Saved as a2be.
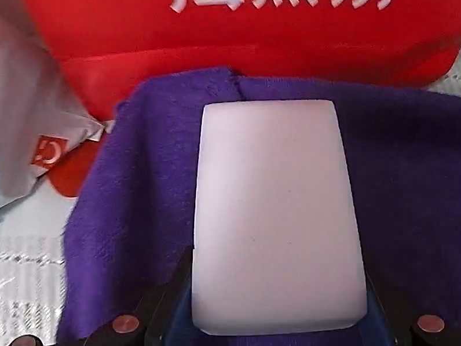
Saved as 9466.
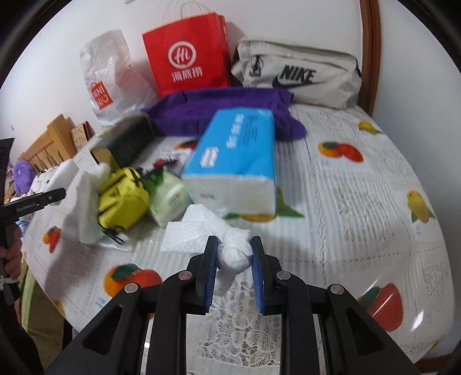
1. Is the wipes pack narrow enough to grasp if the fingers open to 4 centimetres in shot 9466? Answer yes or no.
no
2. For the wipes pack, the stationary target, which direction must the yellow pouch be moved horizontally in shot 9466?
right
